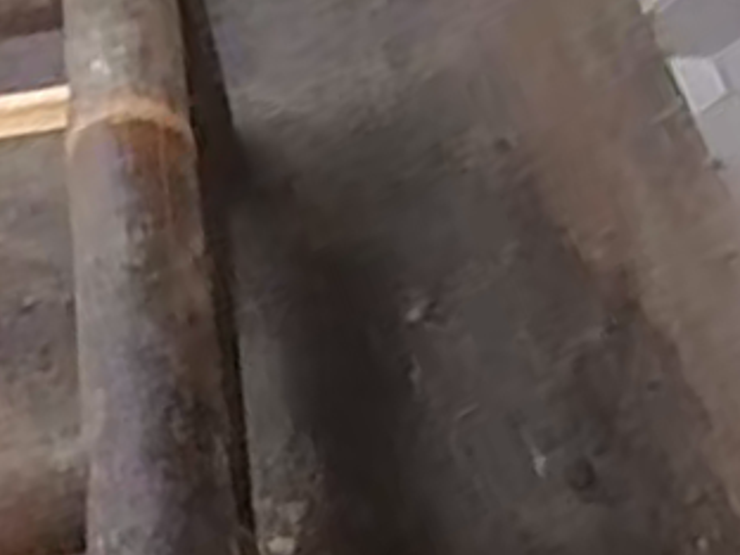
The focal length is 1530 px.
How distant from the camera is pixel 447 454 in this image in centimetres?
104.9

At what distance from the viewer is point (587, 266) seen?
117.1cm

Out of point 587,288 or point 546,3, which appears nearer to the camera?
point 587,288

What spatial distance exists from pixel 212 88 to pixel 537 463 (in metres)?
0.395

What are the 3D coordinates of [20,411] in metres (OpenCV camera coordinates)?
(-0.257, 0.098, 1.131)

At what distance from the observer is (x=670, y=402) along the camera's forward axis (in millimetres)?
1060

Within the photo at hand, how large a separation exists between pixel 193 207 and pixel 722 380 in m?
0.451

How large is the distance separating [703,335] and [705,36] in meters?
0.265

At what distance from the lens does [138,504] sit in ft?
2.243

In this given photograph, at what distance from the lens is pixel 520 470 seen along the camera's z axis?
41.63 inches

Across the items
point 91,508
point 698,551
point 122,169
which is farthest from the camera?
point 698,551

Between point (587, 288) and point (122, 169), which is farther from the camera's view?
point (587, 288)

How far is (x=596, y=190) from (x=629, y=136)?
0.053 meters

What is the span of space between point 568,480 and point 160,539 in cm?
42.4

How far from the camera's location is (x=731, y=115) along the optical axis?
1.179 m

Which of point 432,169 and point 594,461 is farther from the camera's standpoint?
point 432,169

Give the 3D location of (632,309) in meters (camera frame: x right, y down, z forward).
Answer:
(0.195, 0.024, 1.138)

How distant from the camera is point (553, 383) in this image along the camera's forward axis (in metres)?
1.092

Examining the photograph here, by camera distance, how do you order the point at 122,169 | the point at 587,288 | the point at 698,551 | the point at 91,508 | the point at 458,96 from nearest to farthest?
the point at 91,508
the point at 122,169
the point at 698,551
the point at 587,288
the point at 458,96

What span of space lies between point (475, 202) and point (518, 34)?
19.9 cm

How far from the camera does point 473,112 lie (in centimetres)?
122.2

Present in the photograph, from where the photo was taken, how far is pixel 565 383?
1.089 m

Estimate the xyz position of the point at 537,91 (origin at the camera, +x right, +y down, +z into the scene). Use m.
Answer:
(0.141, -0.157, 1.287)
